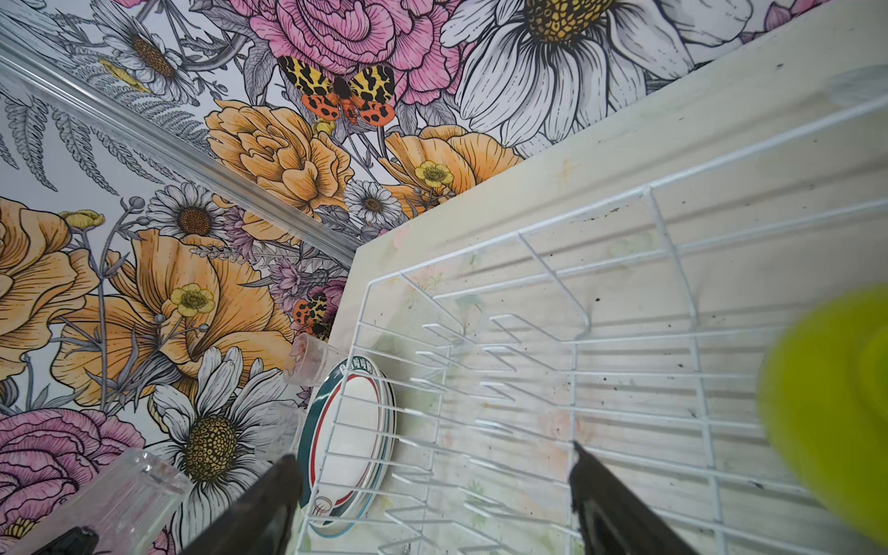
Suppose you drive the end effector forward by 100 millimeters. Would you still come up short of the plate seen at (337, 502)? Answer: yep
From the wrist camera's point of view, how high or low is the plate seen at (337, 502) relative to the gripper's aim? Answer: down: 302 millimeters
What lateral correction lines the TCP up with the plate seen at (337, 502)? Answer: left: 118 millimeters
